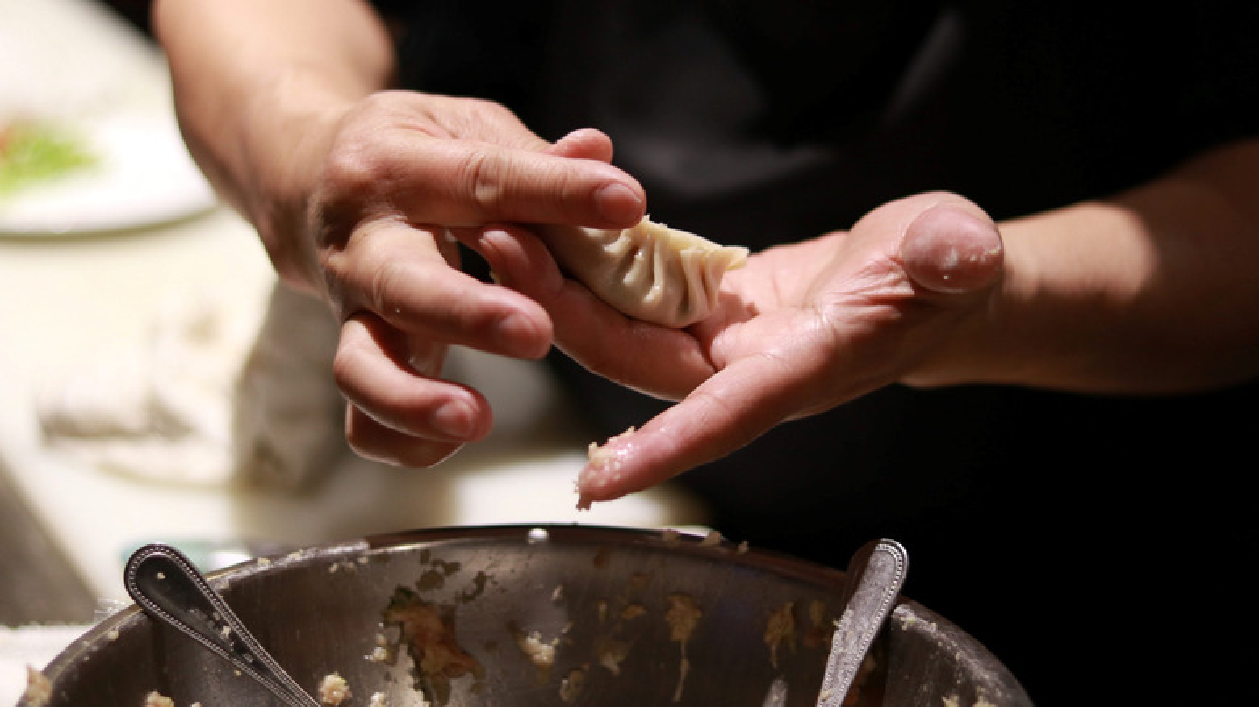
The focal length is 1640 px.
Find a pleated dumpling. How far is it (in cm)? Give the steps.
Pixel: (646, 268)
Endpoints: (536, 231), (720, 283)
Size in pixels = √((720 - 536)² + (283 - 231)²) = 191 px
True size ≈ 6.0 cm
Distance = focal length × true size / size in pixels = 1640 × 6.0 / 191 = 51.5 cm
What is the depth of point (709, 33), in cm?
67.8
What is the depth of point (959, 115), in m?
0.658
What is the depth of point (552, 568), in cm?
46.4
